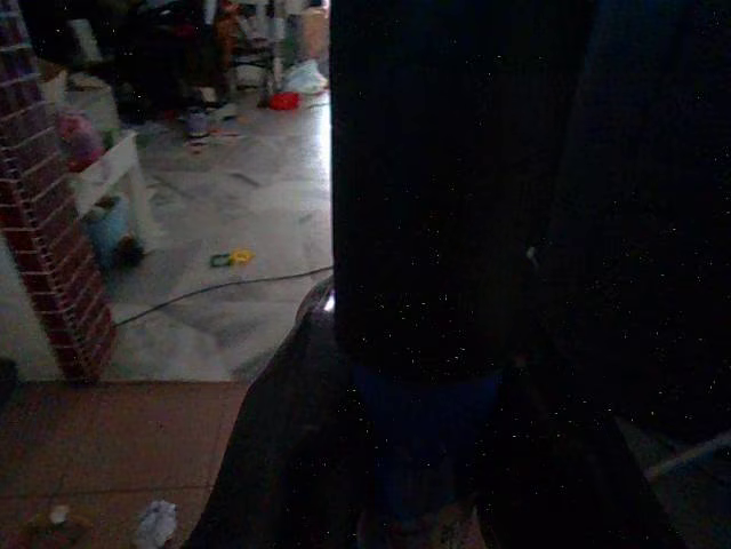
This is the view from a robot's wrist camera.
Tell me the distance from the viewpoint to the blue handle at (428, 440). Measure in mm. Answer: Roughly 64 mm.
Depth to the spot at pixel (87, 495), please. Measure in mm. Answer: Roughly 885 mm.
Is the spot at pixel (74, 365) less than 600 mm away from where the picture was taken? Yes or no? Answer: No.
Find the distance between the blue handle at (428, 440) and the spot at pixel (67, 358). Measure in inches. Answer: Roughly 47.6 in.
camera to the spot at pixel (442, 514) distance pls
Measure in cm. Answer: Roughly 7.1 cm.
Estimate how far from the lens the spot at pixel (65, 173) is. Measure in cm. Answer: Roughly 98.9 cm.
